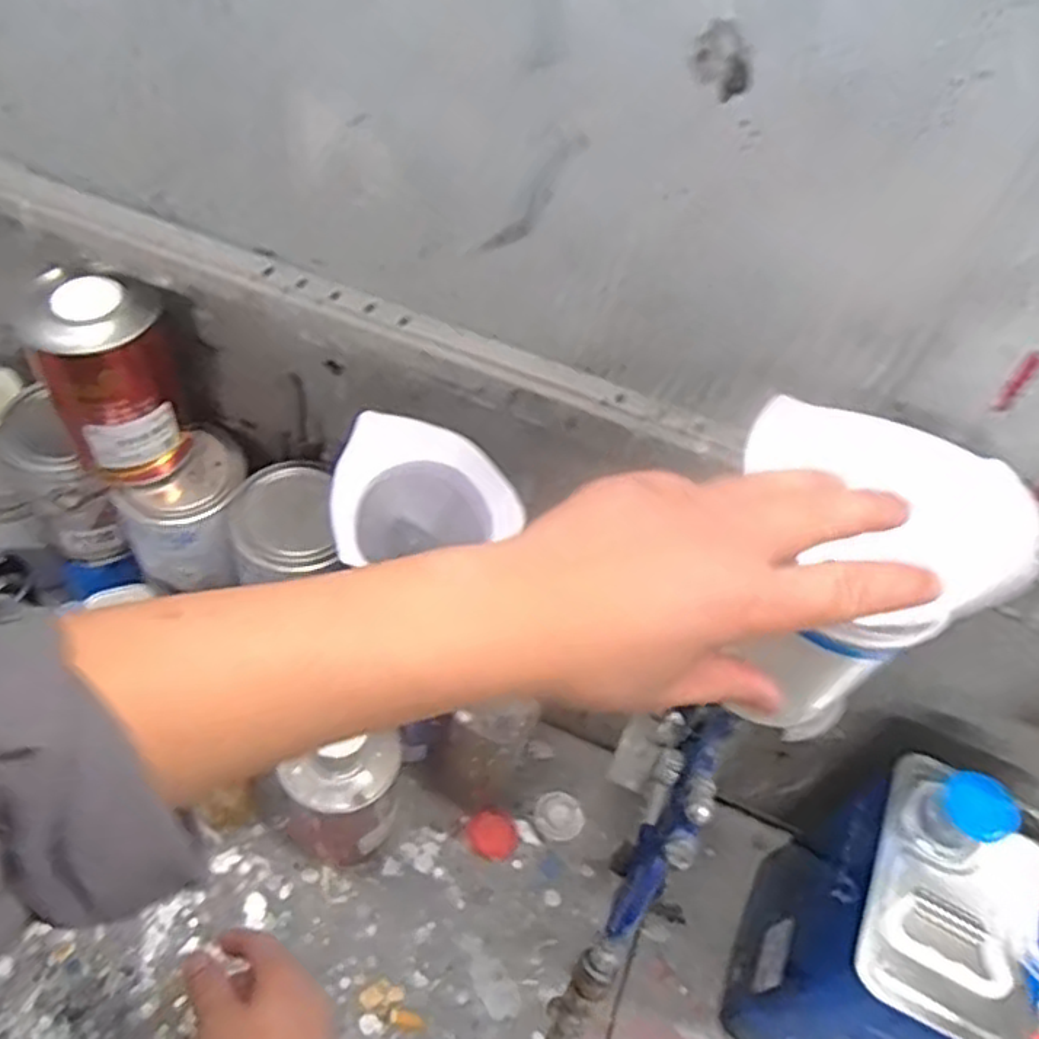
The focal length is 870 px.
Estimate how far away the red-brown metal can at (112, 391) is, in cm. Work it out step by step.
Endpoints: (55, 268), (146, 485)
Real size ~ 17.9 cm
Size in pixels = sqrt((146 - 55)**2 + (485 - 268)**2) = 235 px
Depth = focal length * real size / size in pixels = 870 * 17.9 / 235 = 66.3 cm
